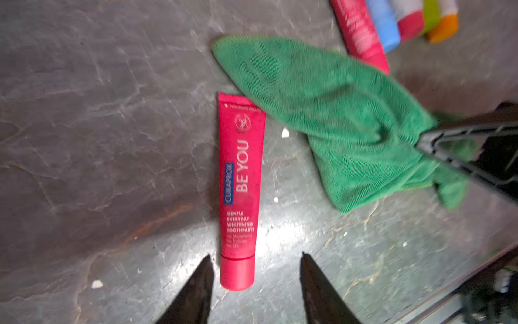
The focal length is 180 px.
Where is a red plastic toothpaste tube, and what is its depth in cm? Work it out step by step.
Position in the image: (241, 118)
Opposite edges: (219, 192), (259, 191)
Span in the image = sqrt((259 - 219)**2 + (192 - 191)**2) = 40 px
True span ~ 3.4 cm
Depth = focal length * true span / span in the image = 180 * 3.4 / 40 = 15.3 cm
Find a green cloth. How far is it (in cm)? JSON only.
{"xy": [362, 120], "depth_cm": 15.7}
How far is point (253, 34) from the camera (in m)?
0.177
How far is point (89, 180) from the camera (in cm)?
13.4
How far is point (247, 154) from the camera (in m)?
0.155
